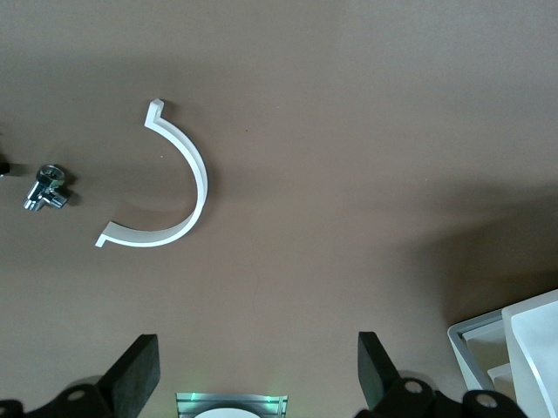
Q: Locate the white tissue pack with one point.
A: I can't tell, because I don't see any white tissue pack.
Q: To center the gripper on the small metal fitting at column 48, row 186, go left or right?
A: left
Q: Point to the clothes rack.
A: I can't tell, because I don't see any clothes rack.
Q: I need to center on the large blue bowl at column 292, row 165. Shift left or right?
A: There isn't a large blue bowl in this view.
